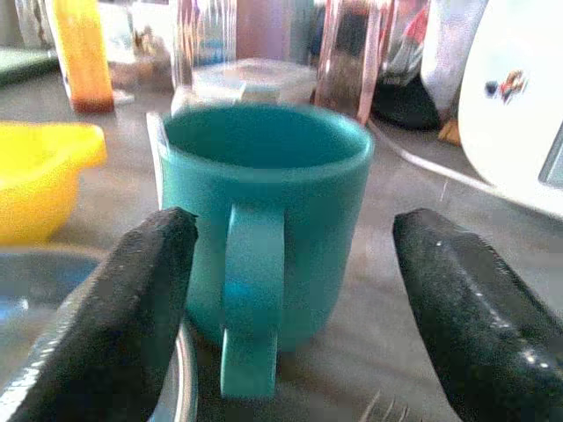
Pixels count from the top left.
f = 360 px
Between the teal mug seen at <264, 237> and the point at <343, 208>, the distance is 3.5 cm.
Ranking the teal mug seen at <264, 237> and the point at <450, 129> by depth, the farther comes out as the point at <450, 129>.
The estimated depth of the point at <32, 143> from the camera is 22.5 cm.
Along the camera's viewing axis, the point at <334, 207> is 11.7 cm out.
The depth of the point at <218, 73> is 41.3 cm.
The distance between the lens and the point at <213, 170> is 10.4 cm.
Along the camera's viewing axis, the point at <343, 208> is 12.2 cm out.
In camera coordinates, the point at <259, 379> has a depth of 9.7 cm.
